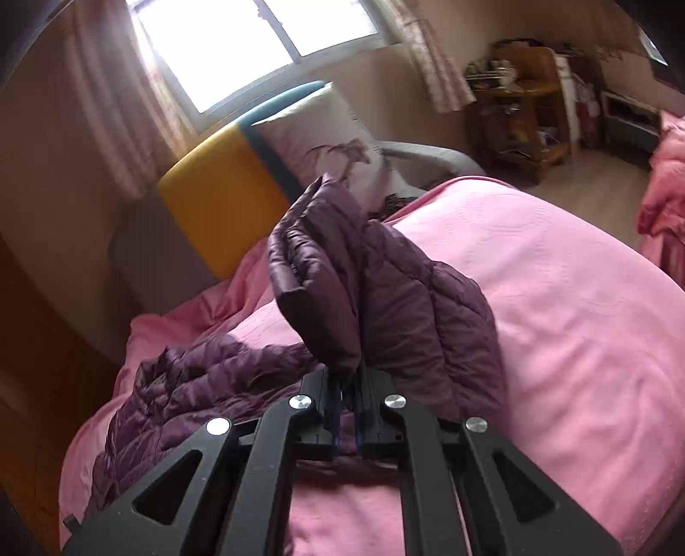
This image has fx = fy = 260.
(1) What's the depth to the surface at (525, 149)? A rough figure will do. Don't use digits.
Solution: One thousand one hundred fifteen millimetres.
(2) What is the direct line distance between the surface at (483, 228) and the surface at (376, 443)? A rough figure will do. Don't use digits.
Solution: Three hundred seventy-four millimetres.
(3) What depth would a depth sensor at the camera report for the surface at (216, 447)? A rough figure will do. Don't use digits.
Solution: Fifty-six millimetres.
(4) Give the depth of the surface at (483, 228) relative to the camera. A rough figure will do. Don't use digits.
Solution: Three hundred forty-nine millimetres.
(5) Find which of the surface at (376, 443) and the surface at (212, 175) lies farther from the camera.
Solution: The surface at (212, 175).
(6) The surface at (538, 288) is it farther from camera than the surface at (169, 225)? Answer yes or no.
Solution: No.
